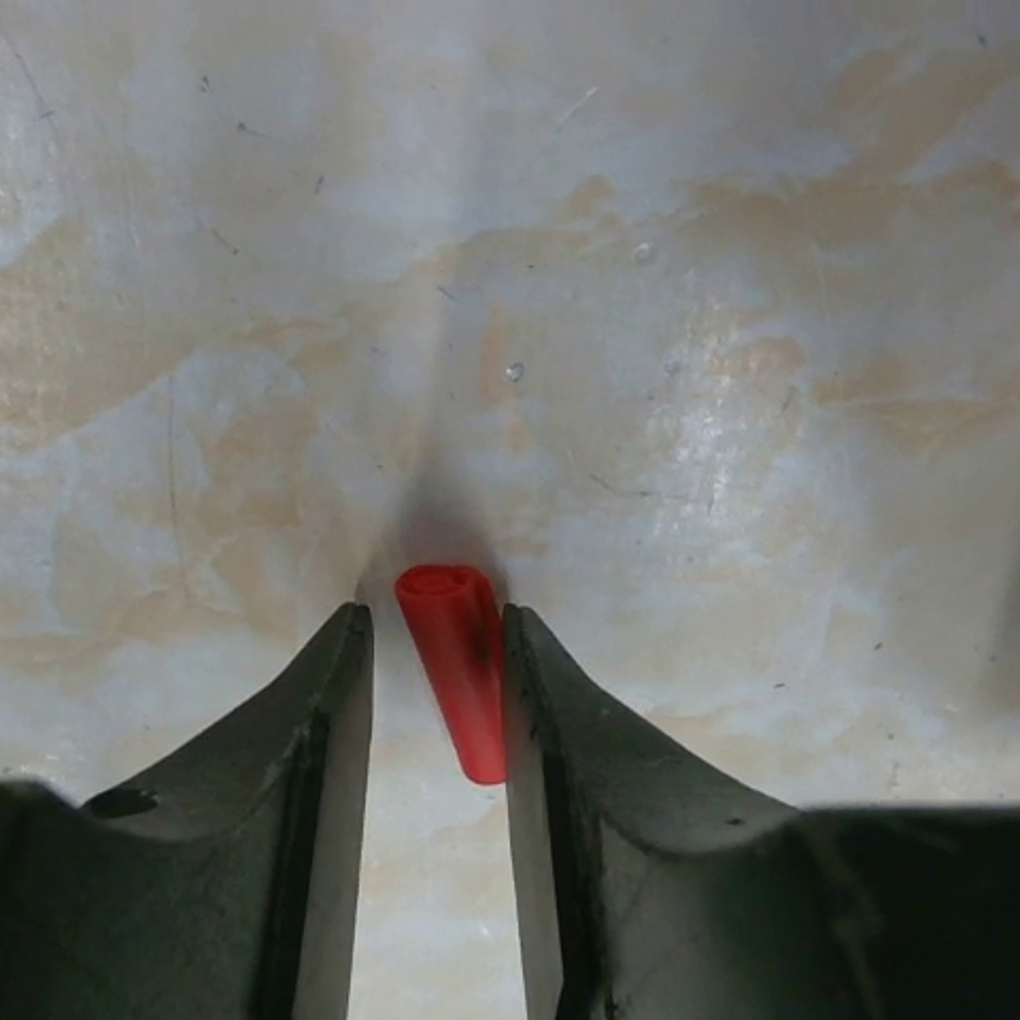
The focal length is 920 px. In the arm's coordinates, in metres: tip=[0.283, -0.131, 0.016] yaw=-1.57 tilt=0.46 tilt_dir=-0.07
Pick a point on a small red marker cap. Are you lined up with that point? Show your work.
Small red marker cap: at (443, 593)
Going straight down, the gripper lands at: (436, 629)
Gap right in the picture ≈ 0.001 m
Gap up in the picture ≈ 0.008 m
Picture right, in the arm's axes = (cos(yaw), sin(yaw)) = (cos(-1.57), sin(-1.57)) = (0.001, -1.000)
Picture up, in the arm's axes = (-sin(yaw), cos(yaw)) = (1.000, 0.001)
Move = gap right × picture right + gap up × picture up = 0.001 × (0.001, -1.000) + 0.008 × (1.000, 0.001) = (0.008, -0.001) m
Goal = tip + move = (0.283, -0.131) + (0.008, -0.001) = (0.291, -0.132) m
Length of the move = √(0.008² + (-0.001)²) = 0.008 m
Lined up (within 0.02 m)? 0.008 < 0.02, so yes
